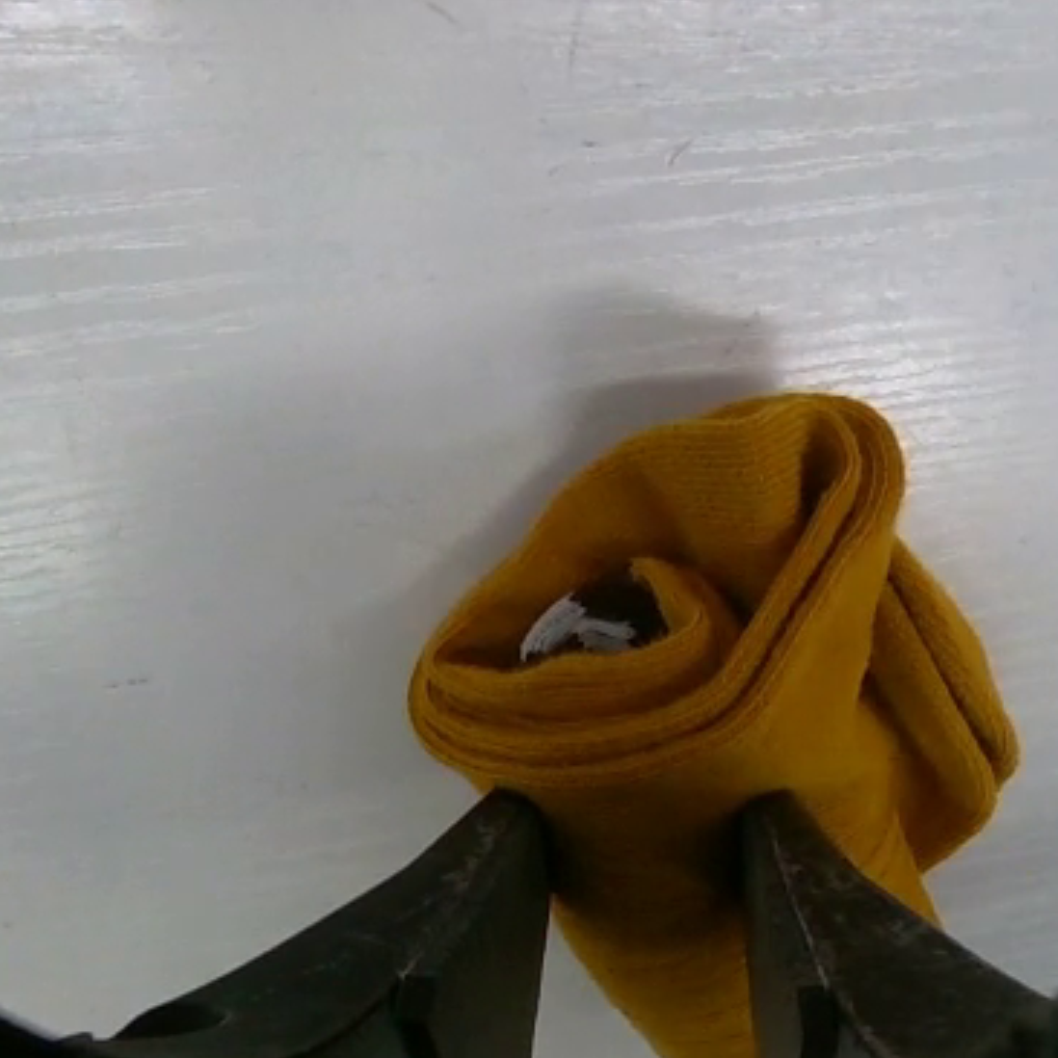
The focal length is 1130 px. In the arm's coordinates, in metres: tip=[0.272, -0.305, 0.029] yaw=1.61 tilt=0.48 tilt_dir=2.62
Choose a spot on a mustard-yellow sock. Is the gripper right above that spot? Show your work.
Mustard-yellow sock: pixel (816, 669)
Going straight down, the gripper lands at: (643, 801)
Gap right in the picture: about 0.020 m
Gap up in the picture: about 0.021 m
Picture right, in the arm's axes = (cos(yaw), sin(yaw)) = (cos(1.61), sin(1.61)) = (-0.039, 0.999)
Picture up, in the arm's axes = (-sin(yaw), cos(yaw)) = (-0.999, -0.039)
Move = gap right * picture right + gap up * picture up = 0.020 * (-0.039, 0.999) + 0.021 * (-0.999, -0.039) = (-0.022, 0.019) m
New position = tip + move = (0.272, -0.305) + (-0.022, 0.019) = (0.250, -0.286) m
Length of the move = sqrt((-0.022)^2 + 0.019^2) = 0.029 m
Lined up (within 0.02 m)? 0.029 >= 0.02, so no
